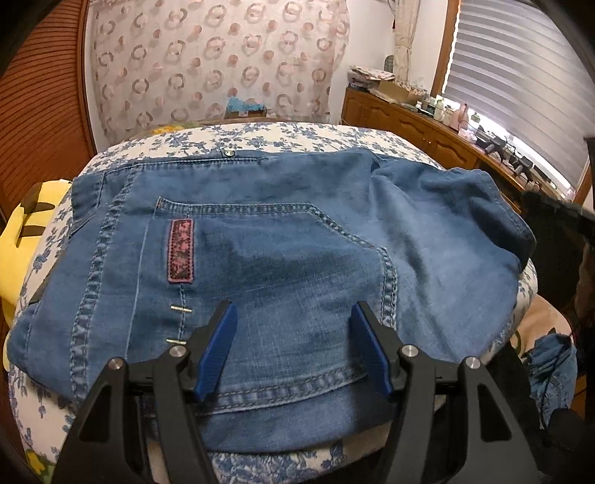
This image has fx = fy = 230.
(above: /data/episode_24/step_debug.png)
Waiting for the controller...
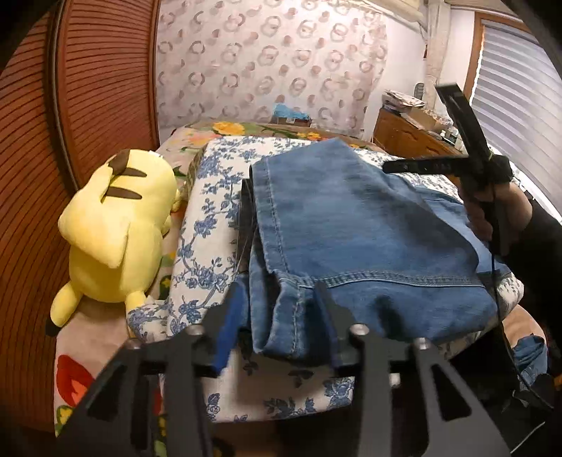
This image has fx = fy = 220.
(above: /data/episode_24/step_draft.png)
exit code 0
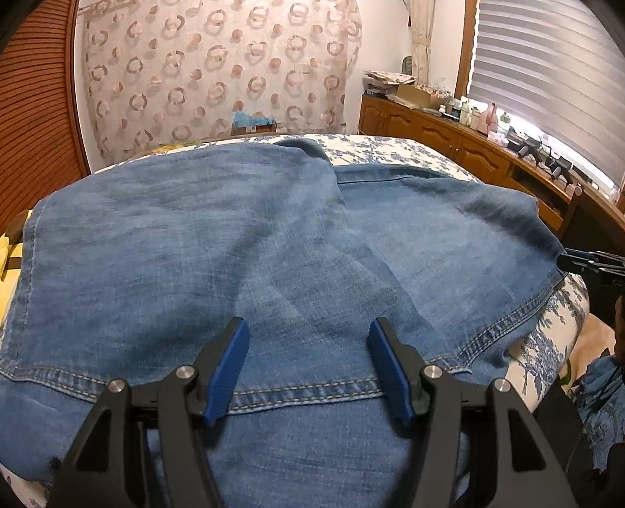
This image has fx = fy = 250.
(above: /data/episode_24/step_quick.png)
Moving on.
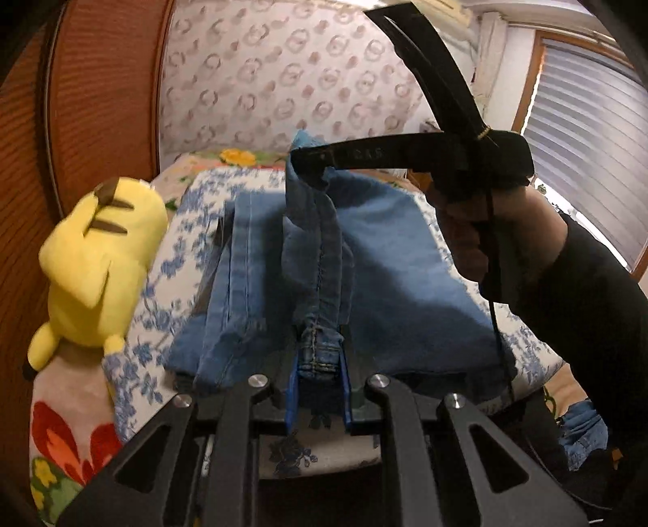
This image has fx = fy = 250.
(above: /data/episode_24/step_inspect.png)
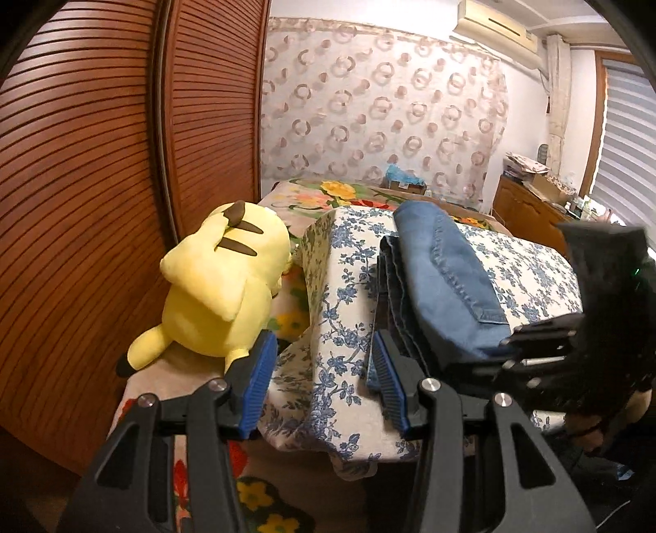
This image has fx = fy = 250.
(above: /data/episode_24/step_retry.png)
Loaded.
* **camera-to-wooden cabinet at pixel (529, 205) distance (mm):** 1529
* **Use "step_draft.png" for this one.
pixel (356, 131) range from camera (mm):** 2090
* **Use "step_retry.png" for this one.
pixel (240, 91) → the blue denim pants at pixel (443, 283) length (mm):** 1059
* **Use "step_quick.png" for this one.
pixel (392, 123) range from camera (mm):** 1739
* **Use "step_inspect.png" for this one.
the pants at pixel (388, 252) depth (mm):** 257
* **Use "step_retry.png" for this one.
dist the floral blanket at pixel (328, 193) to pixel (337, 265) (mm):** 1073
